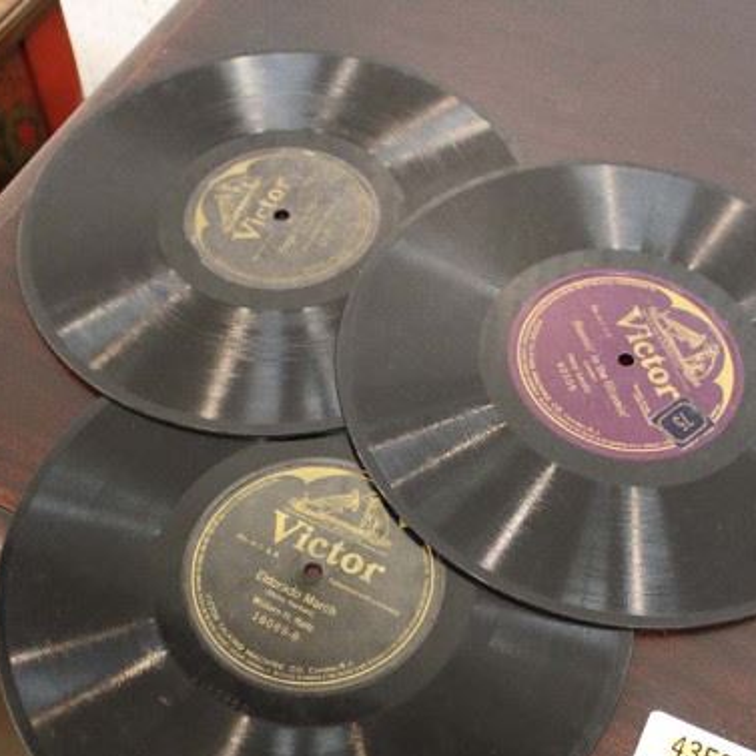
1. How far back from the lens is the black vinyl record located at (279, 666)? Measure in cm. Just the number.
65.7
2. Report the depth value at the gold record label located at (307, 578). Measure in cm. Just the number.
67.8
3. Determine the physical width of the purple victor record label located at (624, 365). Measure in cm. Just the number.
10.1
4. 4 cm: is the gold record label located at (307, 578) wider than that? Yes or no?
Yes
